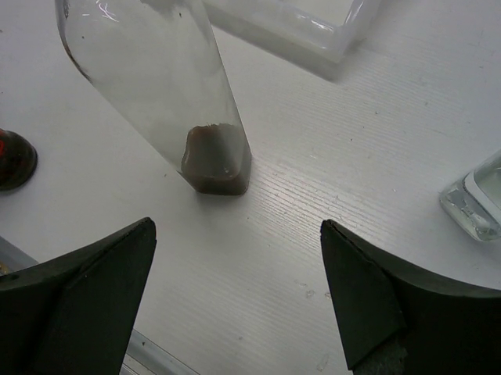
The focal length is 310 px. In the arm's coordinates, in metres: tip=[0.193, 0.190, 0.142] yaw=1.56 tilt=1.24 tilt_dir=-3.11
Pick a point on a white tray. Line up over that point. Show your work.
White tray: pixel (286, 27)
Going straight down, the gripper lands at: (264, 261)
Gap right in the picture ≈ 0.029 m
Gap up in the picture ≈ 0.230 m
Picture right, in the arm's axes = (cos(yaw), sin(yaw)) = (cos(1.56), sin(1.56)) = (0.011, 1.000)
Picture up, in the arm's axes = (-sin(yaw), cos(yaw)) = (-1.000, 0.011)
Move = gap right × picture right + gap up × picture up = 0.029 × (0.011, 1.000) + 0.230 × (-1.000, 0.011) = (-0.230, 0.032) m
Target = tip + move = (0.193, 0.190) + (-0.230, 0.032) = (-0.037, 0.222) m
Distance to move = √((-0.230)² + 0.032²) = 0.232 m
Lined up already (within 0.02 m)? 0.232 ≥ 0.02, so no
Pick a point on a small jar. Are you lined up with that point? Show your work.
Small jar: pixel (18, 154)
Going straight down, the gripper lands at: (264, 261)
Gap right in the picture ≈ -0.248 m
Gap up in the picture ≈ 0.106 m
Picture right, in the arm's axes = (cos(yaw), sin(yaw)) = (cos(1.56), sin(1.56)) = (0.011, 1.000)
Picture up, in the arm's axes = (-sin(yaw), cos(yaw)) = (-1.000, 0.011)
Move = gap right × picture right + gap up × picture up = -0.248 × (0.011, 1.000) + 0.106 × (-1.000, 0.011) = (-0.109, -0.247) m
Target = tip + move = (0.193, 0.190) + (-0.109, -0.247) = (0.084, -0.057) m
Distance to move = √((-0.109)² + (-0.247)²) = 0.270 m
Lined up (within 0.02 m)? 0.270 ≥ 0.02, so no
